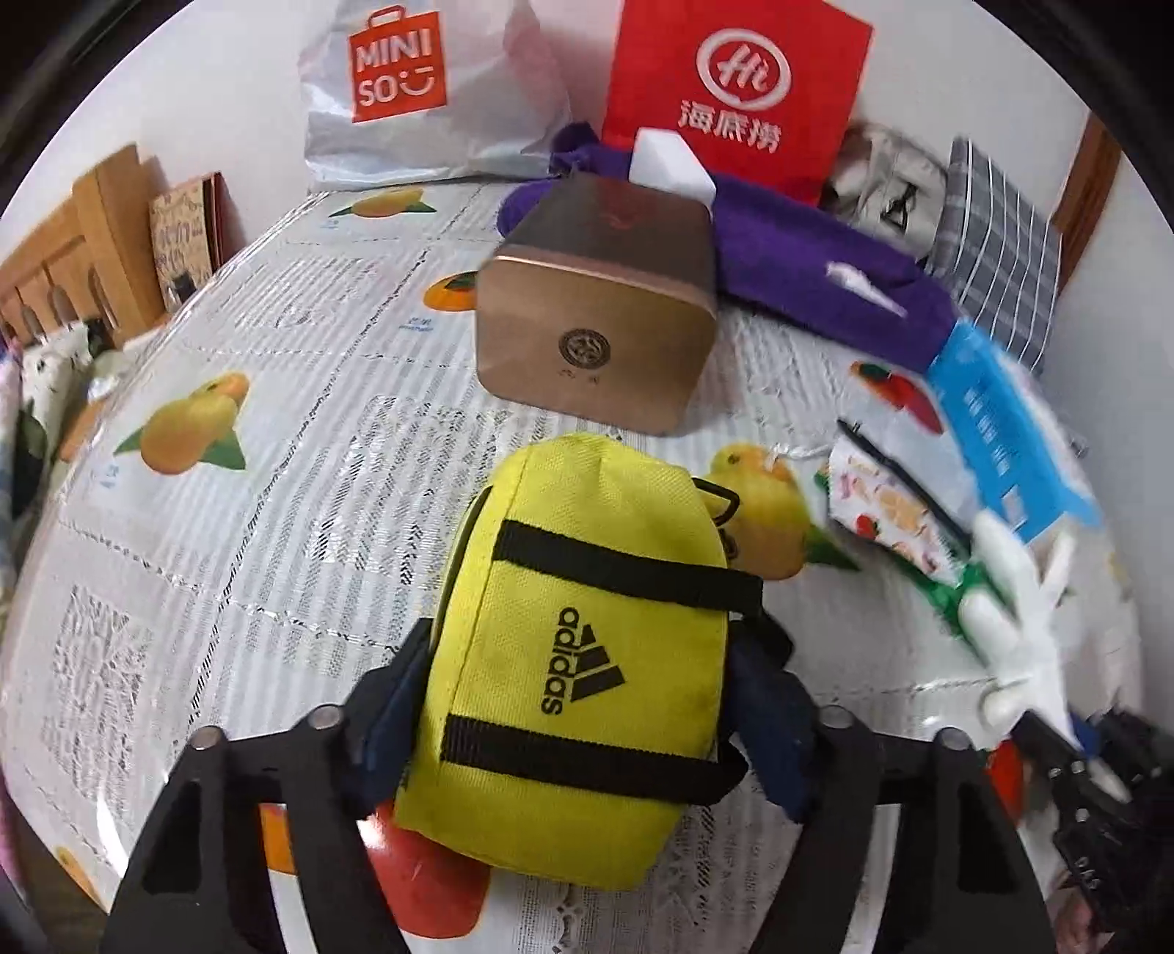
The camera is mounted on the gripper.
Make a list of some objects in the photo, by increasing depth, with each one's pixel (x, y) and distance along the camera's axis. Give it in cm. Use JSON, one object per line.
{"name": "brown metal tin box", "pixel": [599, 305], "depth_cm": 13.2}
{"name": "purple cloth", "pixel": [774, 251], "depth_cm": 30.6}

